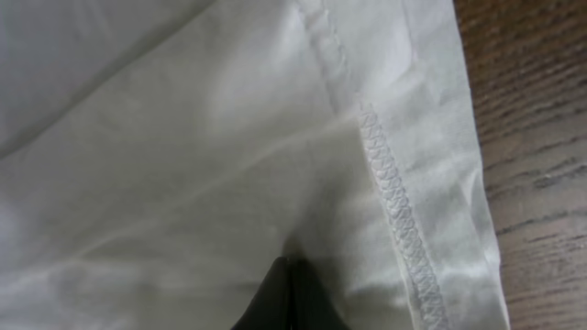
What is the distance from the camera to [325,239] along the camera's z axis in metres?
0.092

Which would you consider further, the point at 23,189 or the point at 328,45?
the point at 23,189

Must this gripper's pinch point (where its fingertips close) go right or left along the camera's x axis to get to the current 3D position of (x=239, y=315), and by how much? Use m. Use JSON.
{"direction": "left", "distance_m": 0.018}

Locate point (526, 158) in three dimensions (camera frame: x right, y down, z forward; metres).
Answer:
(0.059, -0.001, 0.074)

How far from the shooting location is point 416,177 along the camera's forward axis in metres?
0.081

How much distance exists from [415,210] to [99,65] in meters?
0.108

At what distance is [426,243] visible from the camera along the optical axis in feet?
0.274

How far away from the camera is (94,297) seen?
0.407 ft

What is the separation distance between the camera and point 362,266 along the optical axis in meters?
0.091

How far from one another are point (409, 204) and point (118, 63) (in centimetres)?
9.9

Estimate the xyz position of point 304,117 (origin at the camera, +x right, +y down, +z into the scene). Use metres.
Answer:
(0.004, -0.013, 0.084)

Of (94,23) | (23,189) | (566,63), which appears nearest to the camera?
(566,63)

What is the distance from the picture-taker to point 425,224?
83 millimetres

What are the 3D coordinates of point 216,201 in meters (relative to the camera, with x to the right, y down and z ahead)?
(-0.025, 0.012, 0.099)

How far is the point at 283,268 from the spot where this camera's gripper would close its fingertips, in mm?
14

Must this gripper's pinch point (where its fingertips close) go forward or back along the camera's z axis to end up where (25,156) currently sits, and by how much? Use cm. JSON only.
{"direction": "forward", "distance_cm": 1.8}

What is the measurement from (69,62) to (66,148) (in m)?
0.030

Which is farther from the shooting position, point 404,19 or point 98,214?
point 98,214

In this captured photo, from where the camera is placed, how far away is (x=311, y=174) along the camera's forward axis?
8.9cm

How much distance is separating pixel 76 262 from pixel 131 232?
3.4 cm

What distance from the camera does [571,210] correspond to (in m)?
0.074

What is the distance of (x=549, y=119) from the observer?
2.77 inches

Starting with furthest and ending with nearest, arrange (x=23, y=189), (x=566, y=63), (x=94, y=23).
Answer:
1. (x=23, y=189)
2. (x=94, y=23)
3. (x=566, y=63)

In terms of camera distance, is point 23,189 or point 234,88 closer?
point 234,88

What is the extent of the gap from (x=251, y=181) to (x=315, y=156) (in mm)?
22

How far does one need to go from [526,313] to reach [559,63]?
68 millimetres

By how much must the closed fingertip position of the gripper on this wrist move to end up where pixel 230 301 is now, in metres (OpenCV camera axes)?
(-0.022, 0.015, 0.013)
